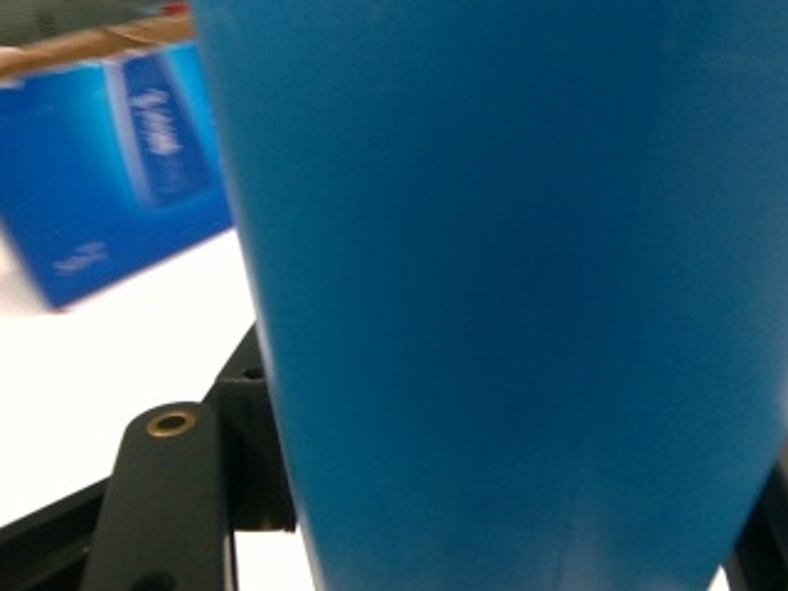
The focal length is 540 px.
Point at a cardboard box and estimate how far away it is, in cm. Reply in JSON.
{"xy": [72, 116], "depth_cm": 36.3}
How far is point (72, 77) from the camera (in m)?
0.354
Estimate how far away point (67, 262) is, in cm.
40.2
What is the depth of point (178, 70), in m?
0.398
